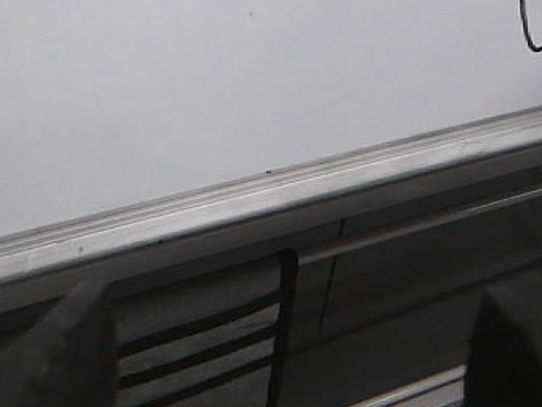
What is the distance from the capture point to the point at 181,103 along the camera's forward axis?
0.338m

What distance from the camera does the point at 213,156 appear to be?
13.82 inches

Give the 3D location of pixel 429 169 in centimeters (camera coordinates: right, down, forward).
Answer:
(8.0, -1.7, 38.9)

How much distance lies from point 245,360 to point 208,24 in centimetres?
27.2

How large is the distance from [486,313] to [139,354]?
39.0 centimetres

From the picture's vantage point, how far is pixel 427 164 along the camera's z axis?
388 mm

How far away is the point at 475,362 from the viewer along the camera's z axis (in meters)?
0.114

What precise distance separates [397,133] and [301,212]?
62 mm

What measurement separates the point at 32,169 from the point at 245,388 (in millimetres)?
291

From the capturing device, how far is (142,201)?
0.346 meters

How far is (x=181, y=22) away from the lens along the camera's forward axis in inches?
12.90

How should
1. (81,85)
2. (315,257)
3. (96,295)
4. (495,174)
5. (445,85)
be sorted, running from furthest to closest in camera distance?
(315,257)
(495,174)
(445,85)
(81,85)
(96,295)

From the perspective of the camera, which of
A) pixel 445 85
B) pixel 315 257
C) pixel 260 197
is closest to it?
pixel 260 197

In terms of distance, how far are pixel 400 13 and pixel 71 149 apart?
0.165 meters

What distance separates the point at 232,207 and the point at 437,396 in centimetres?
46.9

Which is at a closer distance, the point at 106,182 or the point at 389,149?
the point at 106,182

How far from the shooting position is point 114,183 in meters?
0.339

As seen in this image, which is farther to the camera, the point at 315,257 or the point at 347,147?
the point at 315,257

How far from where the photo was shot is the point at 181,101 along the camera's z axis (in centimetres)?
33.8

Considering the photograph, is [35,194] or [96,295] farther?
[35,194]

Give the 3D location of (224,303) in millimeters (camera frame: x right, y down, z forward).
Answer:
(-28, 59, 476)

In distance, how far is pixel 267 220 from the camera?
14.78 inches

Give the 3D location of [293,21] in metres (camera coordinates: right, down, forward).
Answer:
(0.010, -0.082, 0.346)
